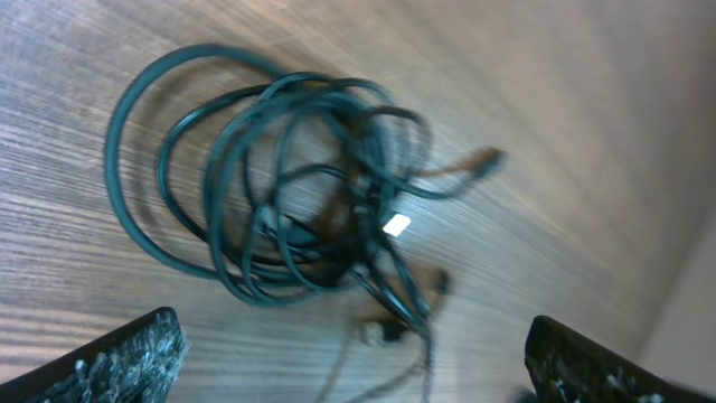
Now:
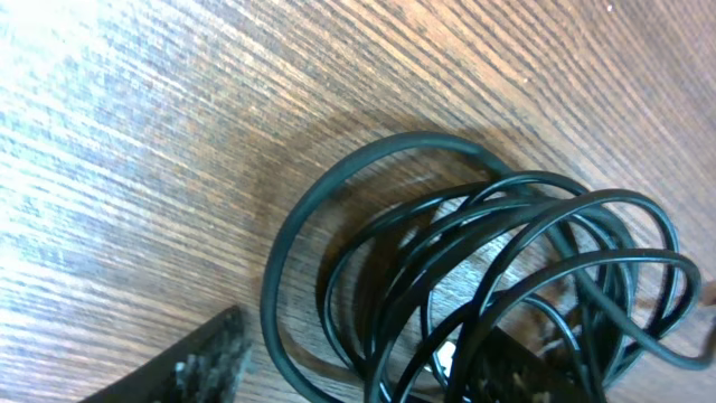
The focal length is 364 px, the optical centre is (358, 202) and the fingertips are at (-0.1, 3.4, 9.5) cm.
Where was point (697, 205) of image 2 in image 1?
[442, 98]
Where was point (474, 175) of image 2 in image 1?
[260, 78]
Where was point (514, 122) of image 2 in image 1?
[283, 38]
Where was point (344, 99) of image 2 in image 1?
[135, 21]
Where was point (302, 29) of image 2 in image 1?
out of view
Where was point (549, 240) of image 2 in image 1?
[330, 126]
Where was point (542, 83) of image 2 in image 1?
[299, 7]
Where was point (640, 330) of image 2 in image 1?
[392, 177]
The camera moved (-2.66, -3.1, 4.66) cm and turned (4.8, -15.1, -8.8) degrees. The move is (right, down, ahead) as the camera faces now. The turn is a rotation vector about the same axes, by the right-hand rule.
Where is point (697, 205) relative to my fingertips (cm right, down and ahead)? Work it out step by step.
In image 1: (442, 98)
Lens distortion: small
Corrected for the turn = (442, 98) rotated by (-4.8, 15.1, 8.8) degrees = (564, 144)
Parallax in x = 564 - 697 = -133 px
Pixels from centre = 564 - 358 = 206 px
Depth = (focal length · move right - pixels from centre · move ahead) / parallax = (364 · (-2.66) - 206 · 4.66) / (-133) = (-968.24 - 959.96) / (-133) = -1928.2 / (-133) = 14.5 cm
Right of the camera ≈ 13.7 cm
Down from the camera ≈ 0.1 cm
From the fingertips = (right, down, depth) - fingertips = (13.7, 0.1, 14.5) - (-0.1, 3.4, 9.5) = (13.8, -3.3, 5.0) cm
Between the fingers? no
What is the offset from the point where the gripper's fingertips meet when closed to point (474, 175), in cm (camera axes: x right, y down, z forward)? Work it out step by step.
In image 1: (260, 78)
Lens distortion: small
Corrected for the turn = (260, 78) rotated by (-4.8, 15.1, 8.8) degrees = (376, 109)
Parallax in x = 376 - 474 = -98 px
Pixels from centre = 376 - 358 = 18 px
Depth = (focal length · move right - pixels from centre · move ahead) / parallax = (364 · (-2.66) - 18 · 4.66) / (-98) = (-968.24 - 83.88) / (-98) = -1052.12 / (-98) = 10.7 cm
Right of the camera = (x - centre x) · depth / focal length = (474 - 358) · 10.7 / 364 = 3.4 cm
Down from the camera = (y - centre y) · depth / focal length = (175 - 202) · 10.7 / 364 = -0.8 cm
From the fingertips = (right, down, depth) - fingertips = (3.4, -0.8, 10.7) - (-0.1, 3.4, 9.5) = (3.5, -4.2, 1.2) cm
Between the fingers? no
